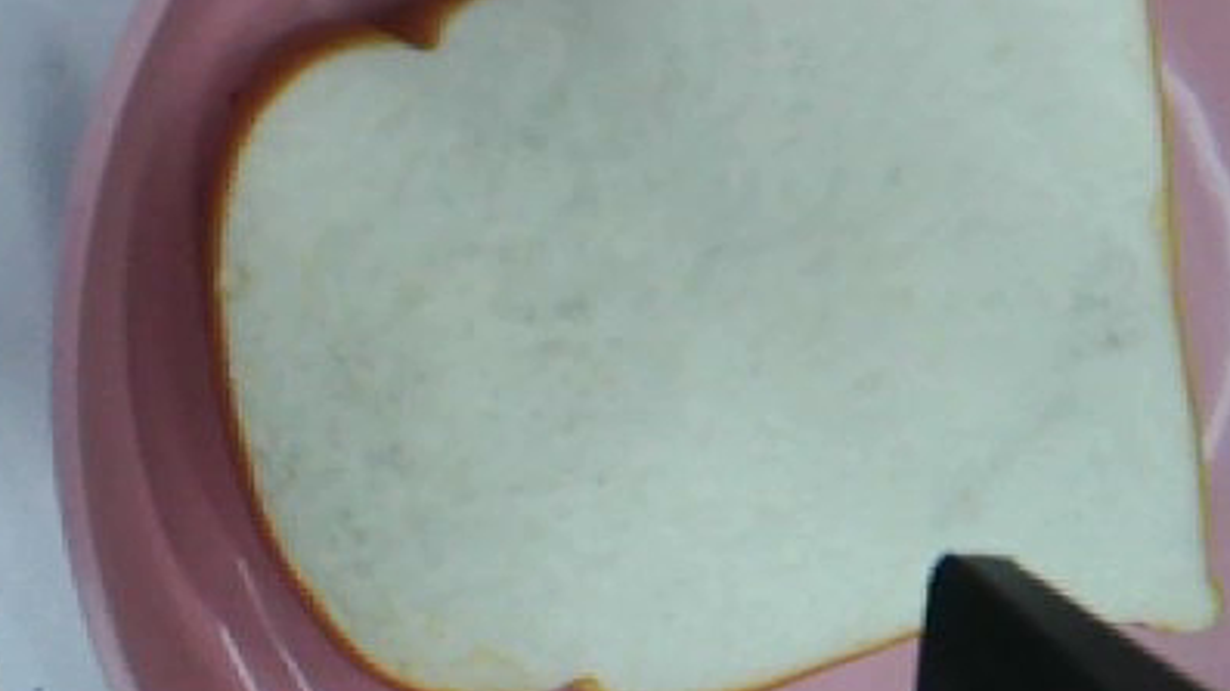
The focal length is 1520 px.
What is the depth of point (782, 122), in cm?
19.9
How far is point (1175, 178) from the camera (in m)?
0.224
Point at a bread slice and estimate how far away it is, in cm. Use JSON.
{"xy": [720, 286], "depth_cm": 19.9}
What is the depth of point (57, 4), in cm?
21.3
